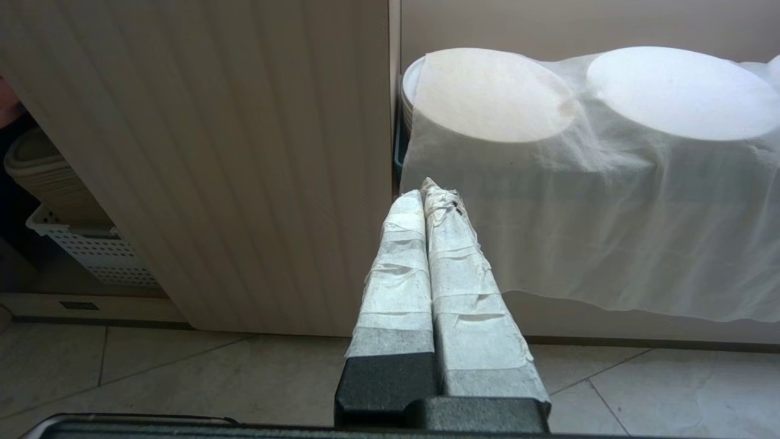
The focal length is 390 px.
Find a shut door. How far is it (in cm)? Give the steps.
Location: (231, 152)
Edge pixels: (73, 167), (389, 167)
Span in the image = 389 − 73 = 316 px
Real span ≈ 39.5 cm
Depth = focal length × real span / span in the image = 390 × 39.5 / 316 = 48.8 cm
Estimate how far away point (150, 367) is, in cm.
76.1
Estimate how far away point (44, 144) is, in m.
0.622
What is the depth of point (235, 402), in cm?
71.3
